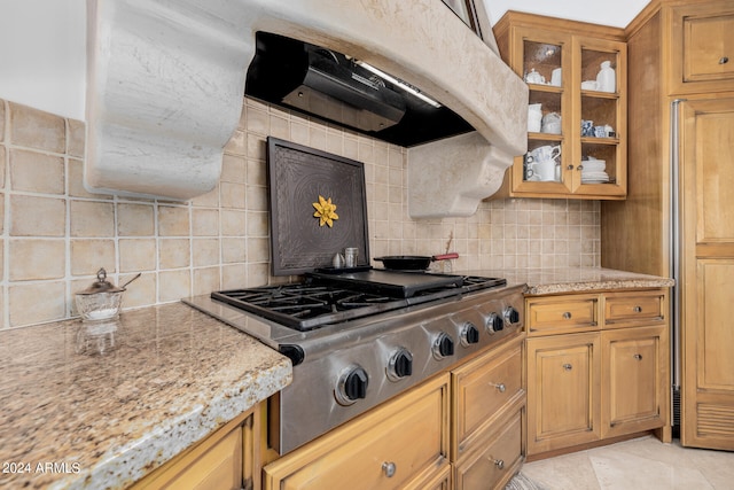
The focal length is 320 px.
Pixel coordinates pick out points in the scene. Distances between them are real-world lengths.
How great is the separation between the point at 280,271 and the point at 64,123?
0.73 metres

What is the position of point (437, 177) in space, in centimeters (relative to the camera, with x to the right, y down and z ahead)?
(39, -38, 178)

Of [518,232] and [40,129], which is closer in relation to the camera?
[40,129]

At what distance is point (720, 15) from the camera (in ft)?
5.57

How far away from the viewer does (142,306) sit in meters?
0.94

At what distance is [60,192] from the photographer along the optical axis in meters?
0.80

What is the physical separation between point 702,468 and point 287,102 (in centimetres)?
254

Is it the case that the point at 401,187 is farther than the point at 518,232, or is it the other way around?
the point at 518,232

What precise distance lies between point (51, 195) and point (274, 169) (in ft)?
2.10

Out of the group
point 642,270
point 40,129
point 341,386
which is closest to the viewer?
point 341,386

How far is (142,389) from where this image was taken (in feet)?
1.34

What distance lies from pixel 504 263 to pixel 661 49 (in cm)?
145

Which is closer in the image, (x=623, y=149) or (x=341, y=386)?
(x=341, y=386)

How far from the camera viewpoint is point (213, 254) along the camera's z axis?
1.11 metres

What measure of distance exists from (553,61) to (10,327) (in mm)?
2672

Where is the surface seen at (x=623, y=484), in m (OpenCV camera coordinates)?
(1.15, 1.08, 1.43)

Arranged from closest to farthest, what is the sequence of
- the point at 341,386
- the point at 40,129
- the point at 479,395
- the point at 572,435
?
the point at 341,386 → the point at 40,129 → the point at 479,395 → the point at 572,435

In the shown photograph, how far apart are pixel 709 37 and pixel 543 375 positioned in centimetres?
202

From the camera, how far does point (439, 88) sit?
3.51 feet

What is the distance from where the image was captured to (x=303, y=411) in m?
0.57

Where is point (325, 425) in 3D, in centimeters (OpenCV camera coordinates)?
(-8, 34, 61)

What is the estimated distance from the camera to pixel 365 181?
1606 mm

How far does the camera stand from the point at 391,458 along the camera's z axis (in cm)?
76
